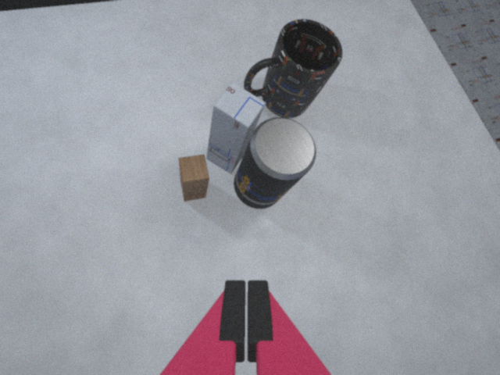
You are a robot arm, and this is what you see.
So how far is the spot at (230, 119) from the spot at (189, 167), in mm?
68mm
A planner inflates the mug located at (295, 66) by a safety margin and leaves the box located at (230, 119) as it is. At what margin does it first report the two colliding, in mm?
59mm
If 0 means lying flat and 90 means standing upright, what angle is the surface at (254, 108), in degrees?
0°
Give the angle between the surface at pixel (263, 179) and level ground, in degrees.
90°
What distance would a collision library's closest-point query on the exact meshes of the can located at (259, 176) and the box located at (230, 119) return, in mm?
5mm
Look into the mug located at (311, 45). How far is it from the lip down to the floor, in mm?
98mm
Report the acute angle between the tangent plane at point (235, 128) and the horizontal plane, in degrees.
90°
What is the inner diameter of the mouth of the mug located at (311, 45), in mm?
70mm
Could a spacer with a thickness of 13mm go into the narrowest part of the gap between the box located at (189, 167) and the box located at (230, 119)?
yes
